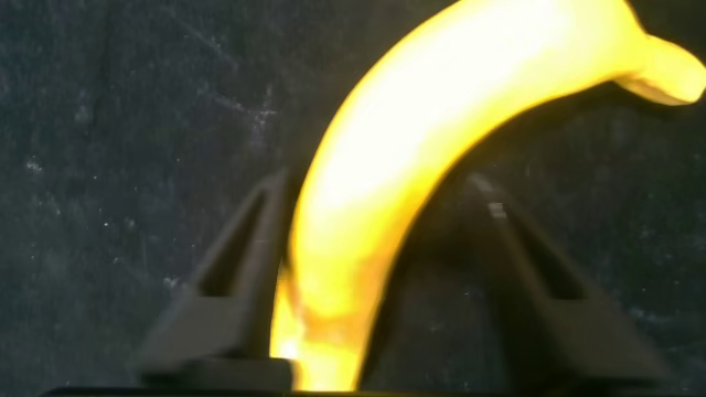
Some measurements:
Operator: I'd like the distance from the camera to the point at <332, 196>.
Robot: 0.105 m
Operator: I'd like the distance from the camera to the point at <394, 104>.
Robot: 0.094 m
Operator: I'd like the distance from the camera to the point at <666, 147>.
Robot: 0.116 m
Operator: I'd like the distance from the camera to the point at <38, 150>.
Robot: 0.129 m
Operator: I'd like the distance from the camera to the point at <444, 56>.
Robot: 0.087 m
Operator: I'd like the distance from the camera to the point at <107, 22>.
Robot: 0.115 m
